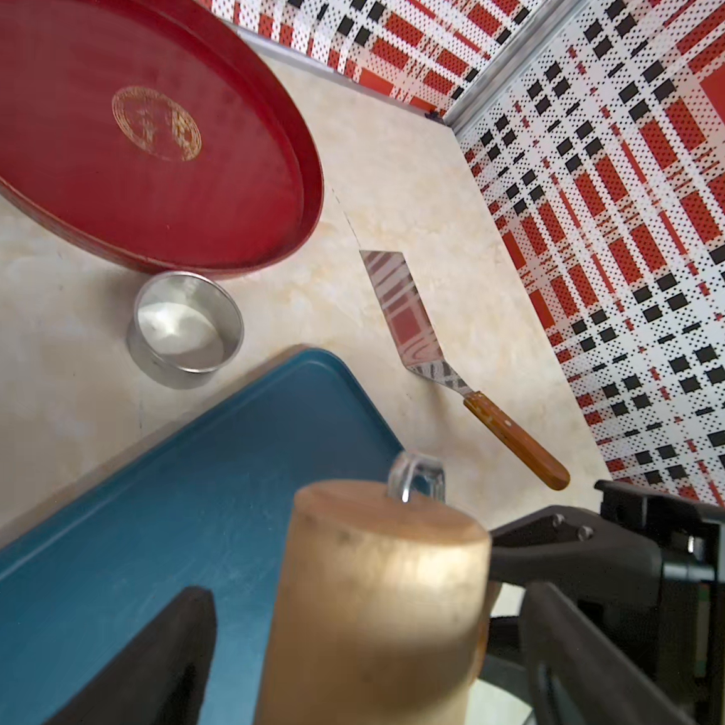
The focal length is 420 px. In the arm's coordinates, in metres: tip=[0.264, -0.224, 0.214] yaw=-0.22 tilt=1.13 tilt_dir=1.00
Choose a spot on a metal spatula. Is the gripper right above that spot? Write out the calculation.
Metal spatula: at (412, 327)
Where the gripper would land: (364, 610)
Error right in the picture: about 0.210 m
Error up in the picture: about 0.283 m
Picture right, in the arm's axes = (cos(yaw), sin(yaw)) = (cos(-0.22), sin(-0.22)) = (0.976, -0.218)
Picture up, in the arm's axes = (-sin(yaw), cos(yaw)) = (0.218, 0.976)
Move = error right * picture right + error up * picture up = 0.210 * (0.976, -0.218) + 0.283 * (0.218, 0.976) = (0.267, 0.230) m
New position = tip + move = (0.264, -0.224) + (0.267, 0.230) = (0.531, 0.006) m
Length of the move = sqrt(0.267^2 + 0.230^2) = 0.352 m
Lined up (within 0.02 m)? 0.352 >= 0.02, so no
